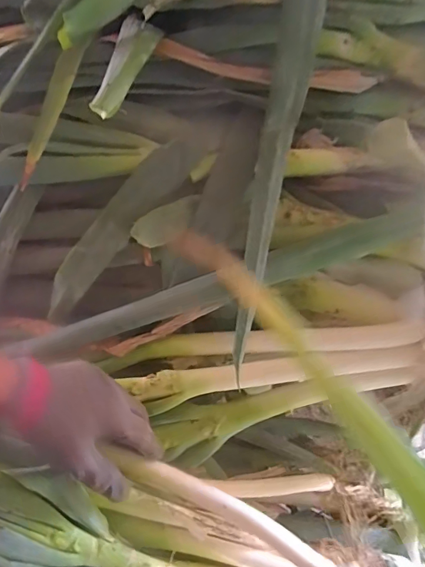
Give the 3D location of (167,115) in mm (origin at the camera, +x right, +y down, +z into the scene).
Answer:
(-47, -139, 419)

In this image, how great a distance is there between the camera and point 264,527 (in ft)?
1.207

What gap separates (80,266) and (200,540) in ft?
0.955

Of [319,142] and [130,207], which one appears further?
[319,142]

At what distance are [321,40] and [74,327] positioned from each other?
1.035 ft

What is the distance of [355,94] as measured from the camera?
44.0 centimetres

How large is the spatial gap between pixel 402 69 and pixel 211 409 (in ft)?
1.071

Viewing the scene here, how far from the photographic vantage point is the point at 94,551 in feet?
1.058

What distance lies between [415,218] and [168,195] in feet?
0.679

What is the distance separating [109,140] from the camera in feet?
1.327

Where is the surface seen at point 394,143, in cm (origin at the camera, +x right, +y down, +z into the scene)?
(13.6, -10.2, 42.1)

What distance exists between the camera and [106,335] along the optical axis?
16.01 inches

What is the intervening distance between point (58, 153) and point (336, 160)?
0.792 ft

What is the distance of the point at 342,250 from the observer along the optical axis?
0.414 m

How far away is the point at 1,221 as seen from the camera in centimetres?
40.4

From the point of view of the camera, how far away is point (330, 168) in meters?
0.434

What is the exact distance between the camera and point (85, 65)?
1.343 feet

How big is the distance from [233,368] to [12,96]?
1.047 feet

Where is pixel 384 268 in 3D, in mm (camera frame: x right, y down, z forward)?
(144, -4, 434)
